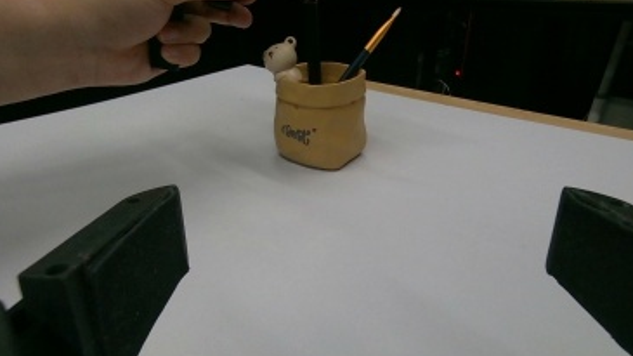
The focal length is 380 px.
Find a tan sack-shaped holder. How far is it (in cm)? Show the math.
Pixel: (318, 115)
Opposite edges: (276, 116), (363, 116)
Span in the image = 363 - 276 = 87 px
Real span ≈ 7.6 cm
Distance from the camera = focal length * real span / span in the image = 380 * 7.6 / 87 = 33.2 cm
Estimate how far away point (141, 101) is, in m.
0.515
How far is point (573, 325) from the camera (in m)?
0.183
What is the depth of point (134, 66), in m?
0.284
